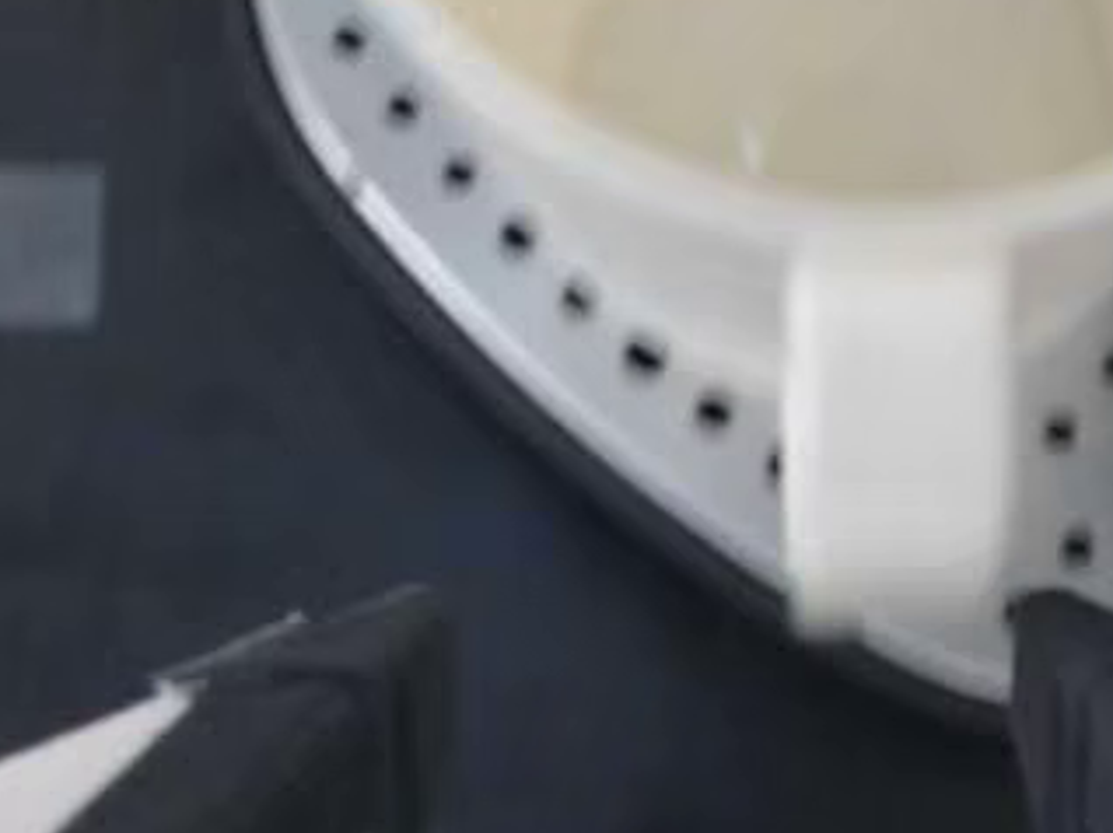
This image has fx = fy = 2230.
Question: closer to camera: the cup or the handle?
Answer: the handle

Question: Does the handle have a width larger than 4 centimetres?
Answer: no

